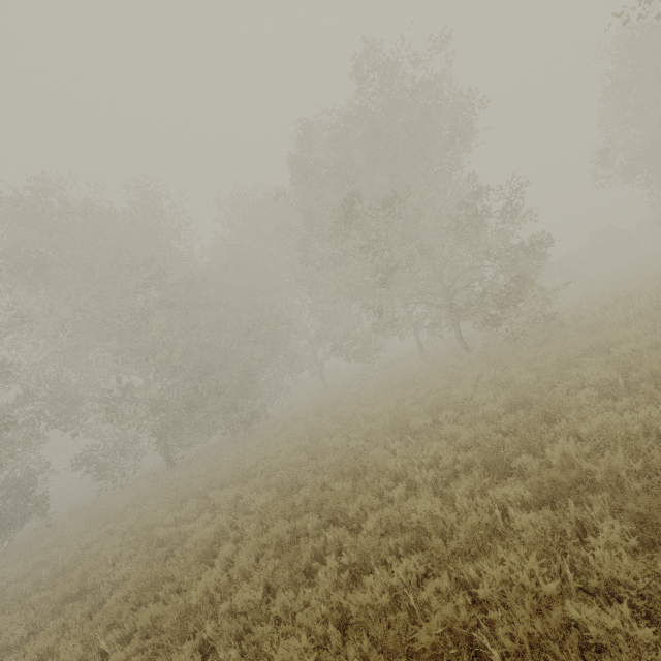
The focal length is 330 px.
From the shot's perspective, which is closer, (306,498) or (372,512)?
(372,512)

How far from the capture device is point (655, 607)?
262cm

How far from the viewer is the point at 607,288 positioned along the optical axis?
54.5ft

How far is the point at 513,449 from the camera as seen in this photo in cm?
558

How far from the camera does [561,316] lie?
47.4ft

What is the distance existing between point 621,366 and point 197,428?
77.4ft

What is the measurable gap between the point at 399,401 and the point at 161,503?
35.6 ft

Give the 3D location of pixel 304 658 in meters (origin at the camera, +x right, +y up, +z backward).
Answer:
(-0.27, -3.42, -3.44)

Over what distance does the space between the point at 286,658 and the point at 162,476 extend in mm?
19985

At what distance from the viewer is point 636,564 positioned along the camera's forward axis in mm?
2777

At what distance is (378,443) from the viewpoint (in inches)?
381

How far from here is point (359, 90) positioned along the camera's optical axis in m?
13.8

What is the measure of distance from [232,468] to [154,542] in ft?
13.1

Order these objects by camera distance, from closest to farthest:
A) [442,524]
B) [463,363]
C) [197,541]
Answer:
[442,524] < [197,541] < [463,363]

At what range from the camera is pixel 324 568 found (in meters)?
4.86

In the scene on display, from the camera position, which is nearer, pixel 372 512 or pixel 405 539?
pixel 405 539

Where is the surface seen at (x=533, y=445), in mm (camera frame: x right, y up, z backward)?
(3519, -1997, -5730)

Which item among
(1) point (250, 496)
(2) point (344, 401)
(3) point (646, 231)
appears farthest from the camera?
(3) point (646, 231)

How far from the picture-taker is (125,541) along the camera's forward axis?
35.9 ft

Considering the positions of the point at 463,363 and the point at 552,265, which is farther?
the point at 552,265

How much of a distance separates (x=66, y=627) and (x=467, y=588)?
8.44m

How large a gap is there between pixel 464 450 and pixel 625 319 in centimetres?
743
